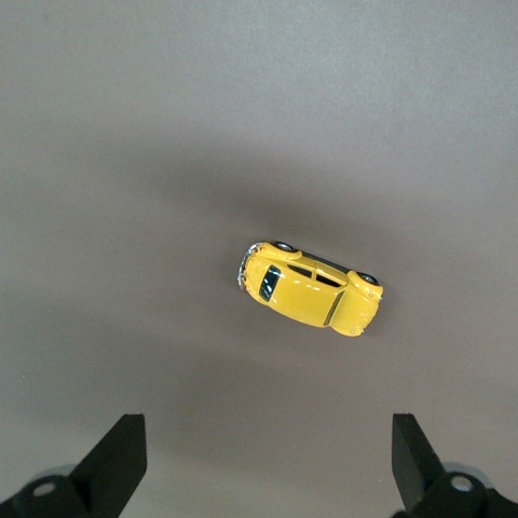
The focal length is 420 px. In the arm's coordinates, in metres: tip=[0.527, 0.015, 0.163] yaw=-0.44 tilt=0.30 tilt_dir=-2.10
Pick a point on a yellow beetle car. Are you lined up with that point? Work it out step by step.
Yellow beetle car: at (316, 291)
Going straight down, the gripper lands at: (286, 282)
Offset right in the image ≈ 0.020 m
Offset up in the image ≈ -0.007 m
Image right, in the arm's axes = (cos(yaw), sin(yaw)) = (cos(-0.44), sin(-0.44)) = (0.905, -0.426)
Image up, in the arm's axes = (-sin(yaw), cos(yaw)) = (0.426, 0.905)
Move = offset right × image right + offset up × image up = 0.020 × (0.905, -0.426) + (-0.007) × (0.426, 0.905) = (0.015, -0.015) m
New position = tip + move = (0.527, 0.015) + (0.015, -0.015) = (0.542, 0.000) m
Distance to move = √(0.015² + (-0.015)²) = 0.021 m
Lined up (within 0.02 m)? 0.021 ≥ 0.02, so no
